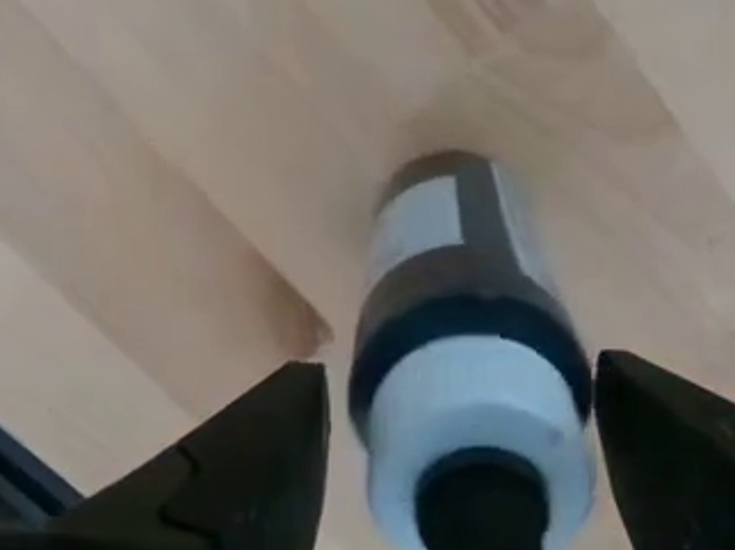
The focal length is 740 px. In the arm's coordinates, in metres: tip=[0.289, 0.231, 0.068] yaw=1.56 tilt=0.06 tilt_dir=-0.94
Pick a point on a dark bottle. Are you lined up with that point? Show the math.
Dark bottle: pixel (446, 261)
Going straight down, the gripper lands at: (464, 378)
Gap right in the picture ≈ -0.003 m
Gap up in the picture ≈ 0.018 m
Picture right, in the arm's axes = (cos(yaw), sin(yaw)) = (cos(1.56), sin(1.56)) = (0.011, 1.000)
Picture up, in the arm's axes = (-sin(yaw), cos(yaw)) = (-1.000, 0.011)
Move = gap right · picture right + gap up · picture up = -0.003 · (0.011, 1.000) + 0.018 · (-1.000, 0.011) = (-0.018, -0.003) m
Goal = tip + move = (0.289, 0.231) + (-0.018, -0.003) = (0.271, 0.228) m
Distance to move = √((-0.018)² + (-0.003)²) = 0.018 m
Lined up (within 0.02 m)? 0.018 < 0.02, so yes
